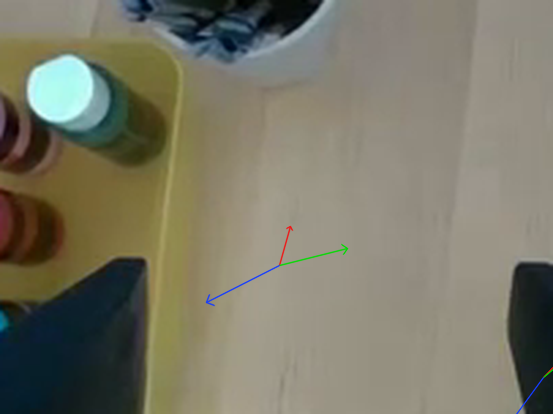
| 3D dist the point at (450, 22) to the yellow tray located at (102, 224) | 20 cm |
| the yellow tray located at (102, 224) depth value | 43 cm |
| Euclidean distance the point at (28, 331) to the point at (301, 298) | 34 cm |
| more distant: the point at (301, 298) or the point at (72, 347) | the point at (301, 298) |
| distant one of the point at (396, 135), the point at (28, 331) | the point at (396, 135) |
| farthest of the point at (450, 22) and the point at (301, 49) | the point at (450, 22) |
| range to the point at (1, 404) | 7 cm |
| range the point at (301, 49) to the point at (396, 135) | 9 cm |
